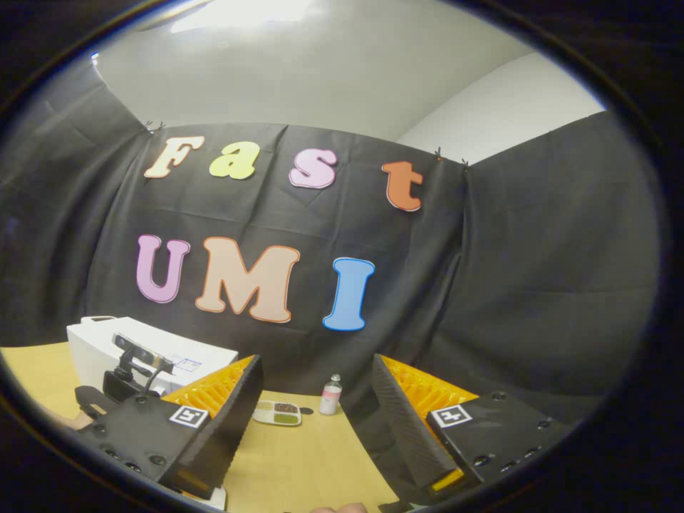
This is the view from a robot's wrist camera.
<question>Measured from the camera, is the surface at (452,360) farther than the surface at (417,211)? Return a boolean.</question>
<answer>False</answer>
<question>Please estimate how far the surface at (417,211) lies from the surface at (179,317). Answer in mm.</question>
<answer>1062</answer>
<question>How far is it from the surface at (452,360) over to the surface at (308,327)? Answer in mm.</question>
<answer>568</answer>
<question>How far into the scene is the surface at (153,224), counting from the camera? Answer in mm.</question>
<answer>684</answer>
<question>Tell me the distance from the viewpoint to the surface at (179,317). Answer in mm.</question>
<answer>673</answer>
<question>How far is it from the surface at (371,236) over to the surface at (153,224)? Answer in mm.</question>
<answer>894</answer>
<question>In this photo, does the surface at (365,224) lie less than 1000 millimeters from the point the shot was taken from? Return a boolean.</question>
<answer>True</answer>
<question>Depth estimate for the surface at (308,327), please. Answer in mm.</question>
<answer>783</answer>
